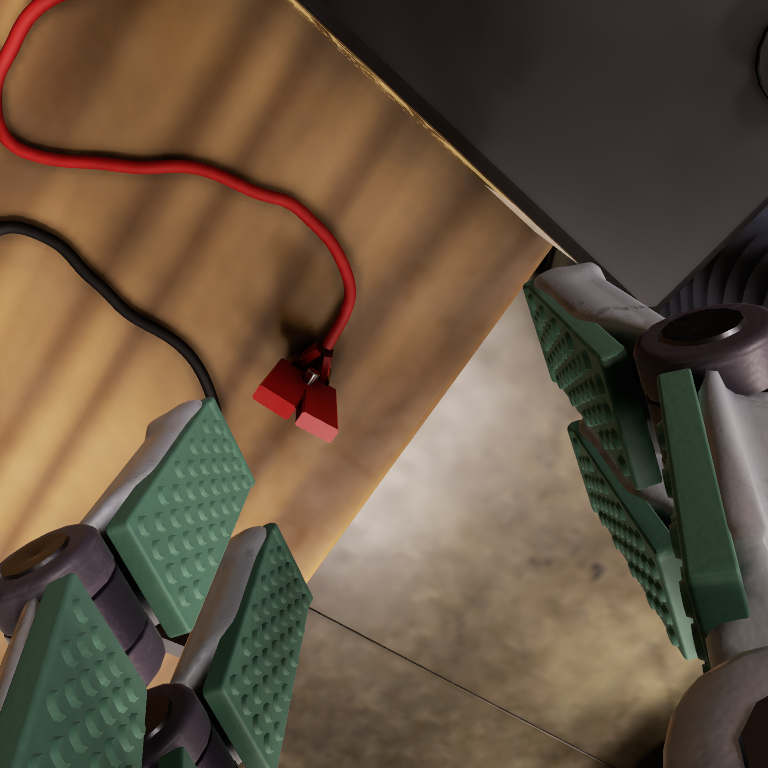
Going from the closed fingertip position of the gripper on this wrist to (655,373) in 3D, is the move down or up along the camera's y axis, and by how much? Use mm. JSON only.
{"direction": "up", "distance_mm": 20}

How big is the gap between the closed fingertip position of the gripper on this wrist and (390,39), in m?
0.144

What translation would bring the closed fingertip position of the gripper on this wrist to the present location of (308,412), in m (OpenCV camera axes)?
(-0.044, -0.004, 0.242)

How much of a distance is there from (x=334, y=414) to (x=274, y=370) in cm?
4.1

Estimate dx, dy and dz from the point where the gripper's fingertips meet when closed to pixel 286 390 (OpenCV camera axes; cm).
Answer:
(-5.7, -1.6, 24.9)

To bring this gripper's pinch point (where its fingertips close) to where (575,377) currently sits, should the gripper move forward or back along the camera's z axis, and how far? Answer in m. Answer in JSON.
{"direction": "back", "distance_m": 0.020}

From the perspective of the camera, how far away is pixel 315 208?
0.400m

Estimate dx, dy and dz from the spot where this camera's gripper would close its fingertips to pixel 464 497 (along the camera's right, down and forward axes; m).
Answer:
(0.161, 0.215, 1.338)

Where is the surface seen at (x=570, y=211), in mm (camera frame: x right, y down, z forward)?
(59, -55, 225)

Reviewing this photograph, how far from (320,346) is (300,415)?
0.064 m

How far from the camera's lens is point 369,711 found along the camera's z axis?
65.57 inches

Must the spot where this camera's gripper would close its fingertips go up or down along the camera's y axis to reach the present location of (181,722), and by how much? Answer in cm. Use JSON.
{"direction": "down", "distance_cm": 2.9}

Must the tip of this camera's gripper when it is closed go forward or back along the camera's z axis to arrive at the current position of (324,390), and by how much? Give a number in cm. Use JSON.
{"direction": "forward", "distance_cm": 28.1}

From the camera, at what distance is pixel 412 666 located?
1.619 m

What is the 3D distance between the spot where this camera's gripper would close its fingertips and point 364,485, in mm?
339

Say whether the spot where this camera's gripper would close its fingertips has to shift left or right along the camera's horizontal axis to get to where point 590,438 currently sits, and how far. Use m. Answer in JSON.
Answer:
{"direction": "right", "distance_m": 0.033}

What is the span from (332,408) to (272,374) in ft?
0.124

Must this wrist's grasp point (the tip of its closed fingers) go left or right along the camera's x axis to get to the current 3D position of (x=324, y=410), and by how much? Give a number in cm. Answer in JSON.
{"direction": "left", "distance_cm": 3.7}

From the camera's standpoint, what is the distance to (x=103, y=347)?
16.89 inches

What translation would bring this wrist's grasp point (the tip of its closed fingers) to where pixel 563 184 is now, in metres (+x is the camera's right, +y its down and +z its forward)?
(0.051, -0.081, 0.094)
